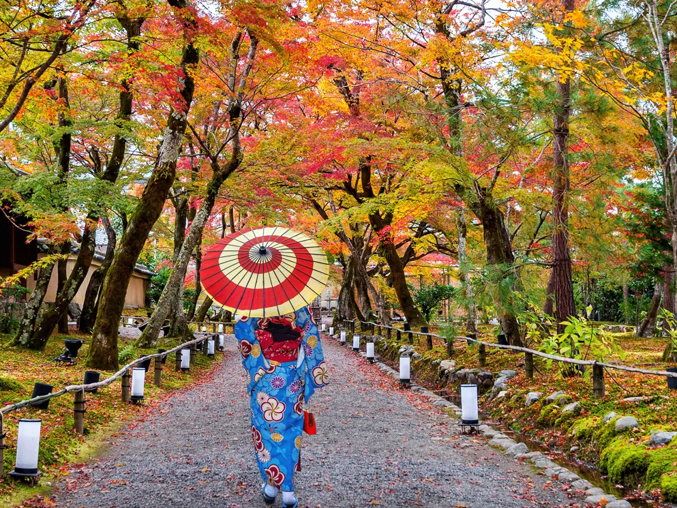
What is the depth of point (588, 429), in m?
7.379
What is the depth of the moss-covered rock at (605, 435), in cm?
697.3
